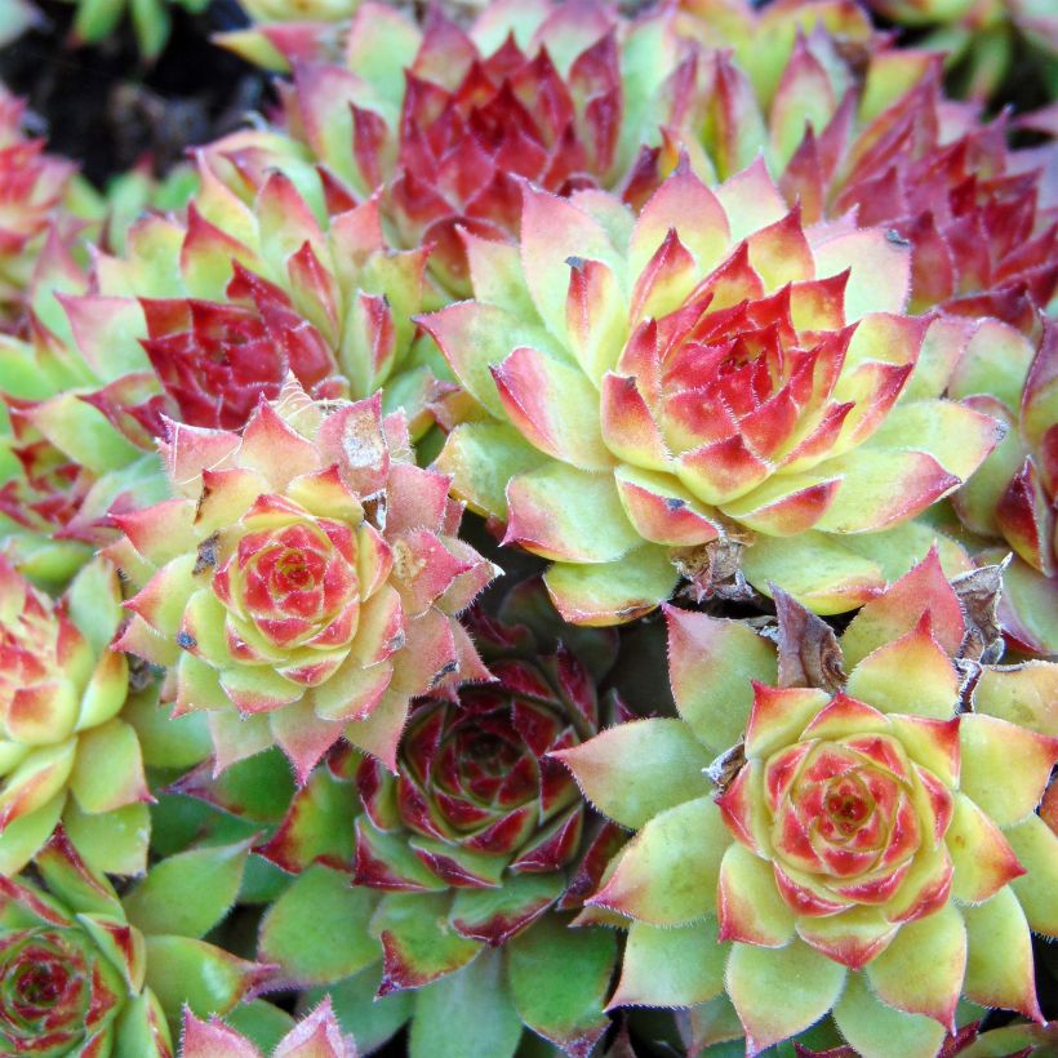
Does the spot at (109, 329) or the green leaf with red tip at pixel (639, 769) sit farther from the camera?
the spot at (109, 329)
What's the camera depth reading for the succulent rosette at pixel (703, 396) (mm)? A rough figure will do.
about 228 mm
Does the gap between the lens and the spot at (196, 890) exceed 500 mm? Yes or no?
no
